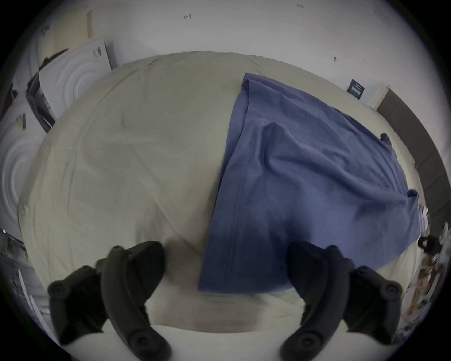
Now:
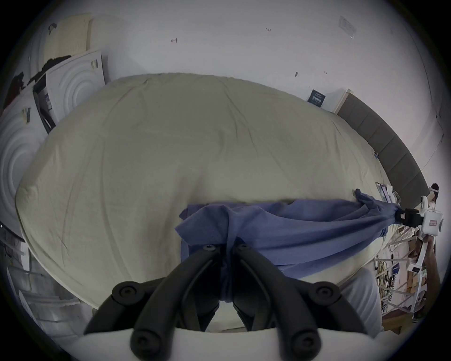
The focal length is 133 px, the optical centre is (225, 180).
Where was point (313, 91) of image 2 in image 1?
[353, 81]
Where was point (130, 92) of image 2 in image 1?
[128, 78]
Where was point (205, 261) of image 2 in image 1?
on the gripper
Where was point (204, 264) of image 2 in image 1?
on the gripper
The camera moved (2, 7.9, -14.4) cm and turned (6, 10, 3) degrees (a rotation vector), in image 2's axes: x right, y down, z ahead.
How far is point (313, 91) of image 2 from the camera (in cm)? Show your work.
Same point in image 1: (353, 81)
Lens distortion: too large to triangulate
Depth ~ 86.8 cm
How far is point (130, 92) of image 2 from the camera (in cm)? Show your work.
Same point in image 1: (128, 78)
Lens distortion: too large to triangulate
Depth ~ 39.5 cm
